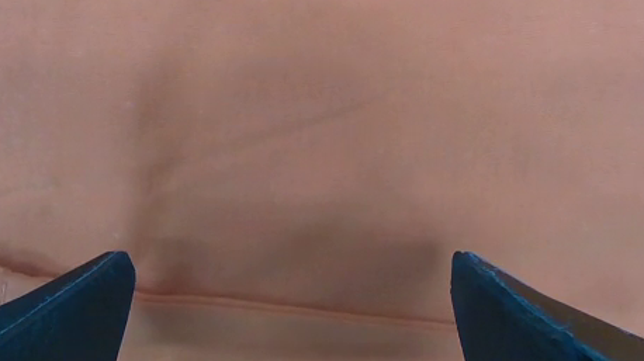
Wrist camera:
[INFO] the smooth cloth at (284, 68) along-axis offset from the fingertips: 0.046 m
